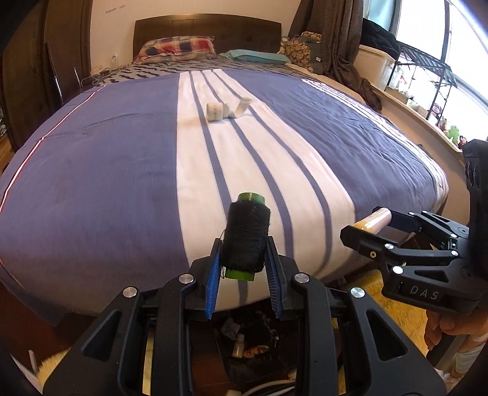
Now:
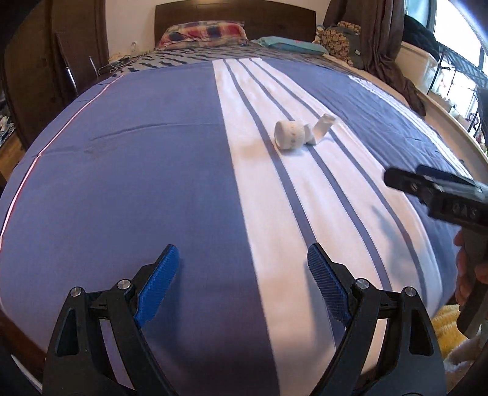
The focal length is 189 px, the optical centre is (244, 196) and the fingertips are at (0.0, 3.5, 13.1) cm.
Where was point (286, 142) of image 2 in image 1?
[211, 115]
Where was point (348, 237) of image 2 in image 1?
[245, 162]
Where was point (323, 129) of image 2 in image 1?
[243, 108]
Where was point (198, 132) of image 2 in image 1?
[158, 117]
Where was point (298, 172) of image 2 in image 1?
[216, 131]
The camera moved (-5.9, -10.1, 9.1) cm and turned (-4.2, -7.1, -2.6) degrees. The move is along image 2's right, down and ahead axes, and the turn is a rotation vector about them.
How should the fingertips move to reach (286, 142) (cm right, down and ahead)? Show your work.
Match in image 1: (211, 115)
Lens distortion: too large to triangulate
Depth by eye ≈ 19.4 cm
Right of the camera ≈ 4.5 cm
Down from the camera ≈ -5.8 cm
Offset = (right, down, depth) − fingertips = (4.5, -5.8, 19.4) − (0.0, 3.5, 13.1) = (4.5, -9.3, 6.3) cm
If I closed now, would that point be between the fingertips? no
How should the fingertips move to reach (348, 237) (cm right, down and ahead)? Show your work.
Match in image 1: (245, 162)
Lens distortion: too large to triangulate
Depth by eye ≈ 13.8 cm
Right of the camera ≈ 8.6 cm
Down from the camera ≈ 3.4 cm
Offset = (right, down, depth) − fingertips = (8.6, 3.4, 13.8) − (0.0, 3.5, 13.1) = (8.6, -0.1, 0.7) cm
If I closed now, would that point be between the fingertips? no
